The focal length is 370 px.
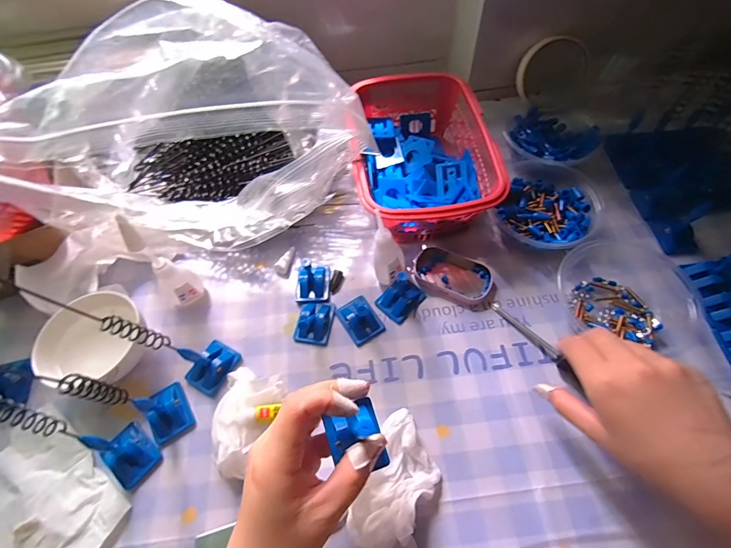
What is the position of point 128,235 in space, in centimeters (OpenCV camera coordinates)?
(-19.0, -3.1, 30.1)

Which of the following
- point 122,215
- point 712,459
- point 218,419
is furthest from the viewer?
point 218,419

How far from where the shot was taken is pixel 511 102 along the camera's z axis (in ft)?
1.753

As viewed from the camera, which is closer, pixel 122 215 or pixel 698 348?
pixel 122 215

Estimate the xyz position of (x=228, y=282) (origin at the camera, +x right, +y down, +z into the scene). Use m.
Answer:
(-0.149, 0.009, 0.408)

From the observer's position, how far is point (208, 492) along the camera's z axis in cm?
30.7

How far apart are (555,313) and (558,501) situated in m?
0.162

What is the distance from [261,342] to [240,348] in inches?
0.82

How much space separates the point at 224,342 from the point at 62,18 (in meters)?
0.571

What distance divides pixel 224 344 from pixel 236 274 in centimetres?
8.1

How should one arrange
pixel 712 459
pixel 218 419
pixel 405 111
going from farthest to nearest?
pixel 405 111 > pixel 218 419 > pixel 712 459

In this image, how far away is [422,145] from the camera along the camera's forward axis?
44.7cm

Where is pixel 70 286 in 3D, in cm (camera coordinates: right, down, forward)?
(-30.4, 1.3, 39.0)

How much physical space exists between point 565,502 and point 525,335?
137mm

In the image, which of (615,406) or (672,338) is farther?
(672,338)

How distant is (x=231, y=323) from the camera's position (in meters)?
0.383

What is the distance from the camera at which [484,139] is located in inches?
15.62

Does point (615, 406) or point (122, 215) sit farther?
point (122, 215)

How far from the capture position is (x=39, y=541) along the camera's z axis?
0.292 m

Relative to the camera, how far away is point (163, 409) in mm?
328

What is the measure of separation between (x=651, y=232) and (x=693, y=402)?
25.0 centimetres

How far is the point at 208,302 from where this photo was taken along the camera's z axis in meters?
0.400

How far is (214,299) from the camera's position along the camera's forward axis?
400 mm
